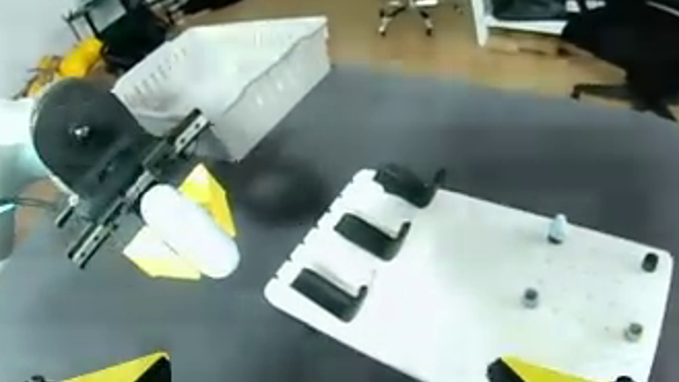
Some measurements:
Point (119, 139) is 174 millimeters above the table.
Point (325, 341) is 0 millimeters above the table.
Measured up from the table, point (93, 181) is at 165 millimeters.
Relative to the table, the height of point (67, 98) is 219 millimeters.
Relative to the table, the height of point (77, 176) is 174 millimeters.
